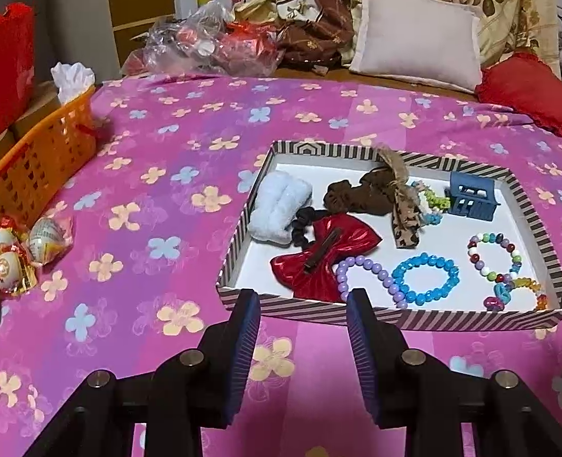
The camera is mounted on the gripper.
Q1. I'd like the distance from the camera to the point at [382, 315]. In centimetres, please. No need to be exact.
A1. Around 23 centimetres

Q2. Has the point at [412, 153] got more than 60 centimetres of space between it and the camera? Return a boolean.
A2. False

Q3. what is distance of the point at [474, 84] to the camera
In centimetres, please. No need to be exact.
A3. Around 71 centimetres

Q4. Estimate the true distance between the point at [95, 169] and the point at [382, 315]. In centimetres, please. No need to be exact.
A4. Around 46 centimetres

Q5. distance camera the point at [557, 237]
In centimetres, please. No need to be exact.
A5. Around 30 centimetres

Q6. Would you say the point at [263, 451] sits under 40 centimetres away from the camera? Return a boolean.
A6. True

